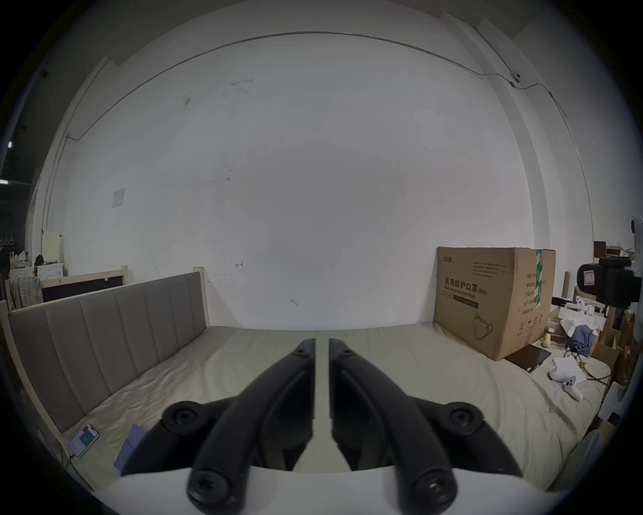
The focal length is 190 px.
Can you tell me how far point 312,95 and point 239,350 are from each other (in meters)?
1.657

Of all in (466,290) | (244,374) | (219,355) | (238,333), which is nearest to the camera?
(244,374)

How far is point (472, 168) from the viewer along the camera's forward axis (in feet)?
3.508

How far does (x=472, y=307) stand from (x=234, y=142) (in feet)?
5.629

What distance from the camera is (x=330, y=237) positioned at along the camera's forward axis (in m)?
1.089

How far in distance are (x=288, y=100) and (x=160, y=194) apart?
115.5cm

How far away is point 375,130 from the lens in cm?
105.9

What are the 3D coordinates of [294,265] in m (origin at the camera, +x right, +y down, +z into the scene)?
(-0.157, 0.040, 1.090)

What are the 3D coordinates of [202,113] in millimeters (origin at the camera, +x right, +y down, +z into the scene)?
(-936, -1133, 1006)

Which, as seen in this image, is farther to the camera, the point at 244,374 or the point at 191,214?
the point at 191,214

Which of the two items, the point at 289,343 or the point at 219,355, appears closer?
the point at 219,355

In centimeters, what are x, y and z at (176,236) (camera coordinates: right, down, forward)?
(-99.0, -14.6, 104.9)

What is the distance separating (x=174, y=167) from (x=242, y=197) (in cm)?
67.4

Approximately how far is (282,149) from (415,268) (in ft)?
3.661

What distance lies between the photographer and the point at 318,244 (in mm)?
1089

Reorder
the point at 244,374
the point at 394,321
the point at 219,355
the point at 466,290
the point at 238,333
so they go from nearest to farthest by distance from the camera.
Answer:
the point at 244,374 → the point at 219,355 → the point at 466,290 → the point at 238,333 → the point at 394,321

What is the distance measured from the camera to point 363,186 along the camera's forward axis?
3.538ft

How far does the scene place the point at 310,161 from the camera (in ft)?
3.486

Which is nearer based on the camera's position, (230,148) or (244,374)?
(244,374)

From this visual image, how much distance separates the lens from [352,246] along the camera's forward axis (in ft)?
3.590

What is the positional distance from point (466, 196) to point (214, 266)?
1.794 metres

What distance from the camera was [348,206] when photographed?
3.552 ft

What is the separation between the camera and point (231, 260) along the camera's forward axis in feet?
3.537
